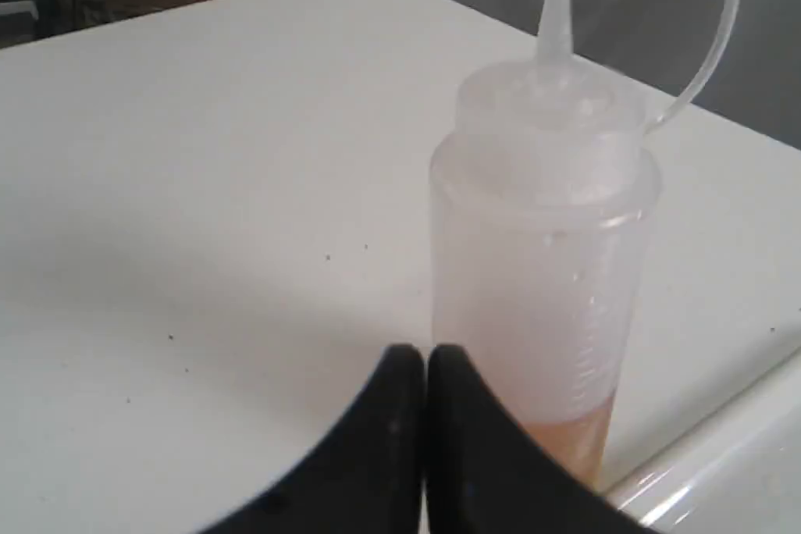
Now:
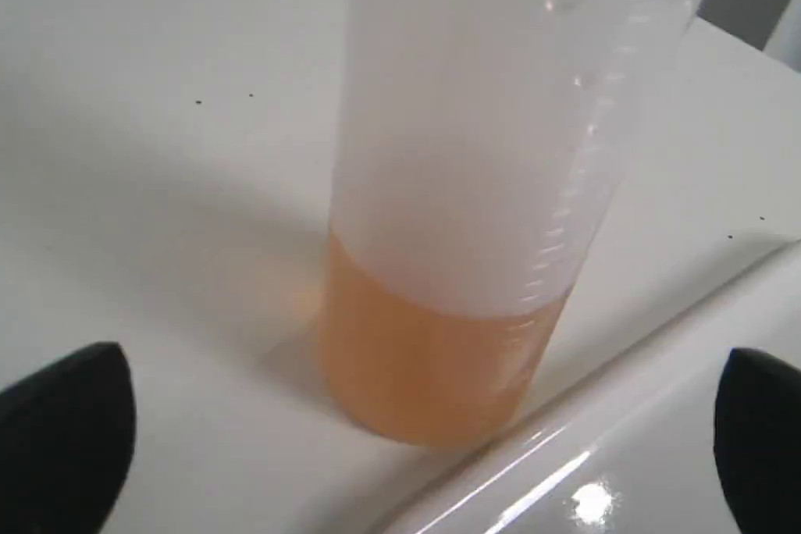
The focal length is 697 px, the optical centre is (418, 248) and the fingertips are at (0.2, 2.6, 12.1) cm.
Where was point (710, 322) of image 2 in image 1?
[752, 406]
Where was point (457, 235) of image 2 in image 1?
[518, 370]
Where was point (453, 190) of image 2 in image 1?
[510, 342]
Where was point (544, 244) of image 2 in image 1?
[578, 371]
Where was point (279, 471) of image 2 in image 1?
out of view
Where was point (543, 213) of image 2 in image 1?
[573, 352]
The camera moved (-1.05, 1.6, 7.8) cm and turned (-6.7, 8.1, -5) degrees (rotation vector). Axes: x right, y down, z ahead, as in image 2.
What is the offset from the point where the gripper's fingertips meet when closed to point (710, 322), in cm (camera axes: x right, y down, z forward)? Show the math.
In image 1: (752, 406)
Lens distortion: small
Without the rotation = (752, 406) rotated by (6.7, -8.1, 5) degrees = (622, 338)
Shift in x = 622 - 710 = -88 px
Pixels from centre = 622 - 418 = 204 px
Depth = (focal length * move right - pixels from centre * move ahead) / shift = (697 * (-1.05) - 204 * 7.8) / (-88) = (-731.85 - 1591.2) / (-88) = -2323.05 / (-88) = 26.4 cm
Right of the camera = (x - centre x) * depth / focal length = (710 - 418) * 26.4 / 697 = 11.1 cm
Down from the camera = (y - centre y) * depth / focal length = (322 - 248) * 26.4 / 697 = 2.8 cm
From the fingertips = (right, down, depth) - fingertips = (11.1, 2.8, 26.4) - (0.2, 2.6, 12.1) = (10.9, 0.2, 14.3) cm
If I closed now, would that point be between the fingertips? no
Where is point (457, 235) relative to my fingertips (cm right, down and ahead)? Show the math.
In image 1: (518, 370)
Lens distortion: small
Without the rotation = (518, 370) rotated by (6.7, -8.1, 5) degrees = (411, 290)
Shift in y = 290 - 235 = 55 px
Pixels from centre = 290 - 248 = 42 px
Depth = (focal length * move down - pixels from centre * move ahead) / shift = (697 * 1.6 - 42 * 7.8) / 55 = (1115.2 - 327.6) / 55 = 787.6 / 55 = 14.3 cm
Right of the camera = (x - centre x) * depth / focal length = (457 - 418) * 14.3 / 697 = 0.8 cm
Down from the camera = (y - centre y) * depth / focal length = (235 - 248) * 14.3 / 697 = -0.3 cm
From the fingertips = (right, down, depth) - fingertips = (0.8, -0.3, 14.3) - (0.2, 2.6, 12.1) = (0.6, -2.9, 2.2) cm
If I closed now, would that point be between the fingertips? no
